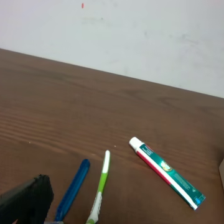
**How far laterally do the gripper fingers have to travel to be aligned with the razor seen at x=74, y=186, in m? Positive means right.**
-0.088

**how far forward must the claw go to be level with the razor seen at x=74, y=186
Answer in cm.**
12.2

